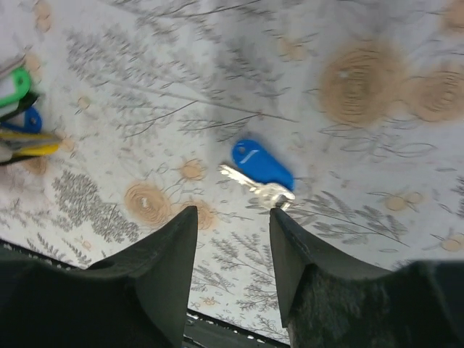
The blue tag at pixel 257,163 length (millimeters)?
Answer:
approx. 39 mm
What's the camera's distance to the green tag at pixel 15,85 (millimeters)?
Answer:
approx. 197 mm
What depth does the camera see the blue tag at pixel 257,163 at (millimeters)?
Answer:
approx. 186 mm
